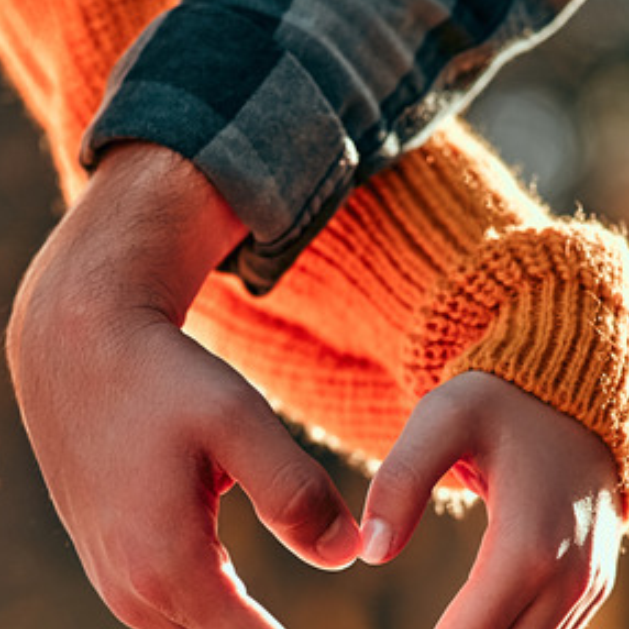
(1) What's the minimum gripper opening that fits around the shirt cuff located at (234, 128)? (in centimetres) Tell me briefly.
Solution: The true width of the shirt cuff located at (234, 128) is 7.7cm.
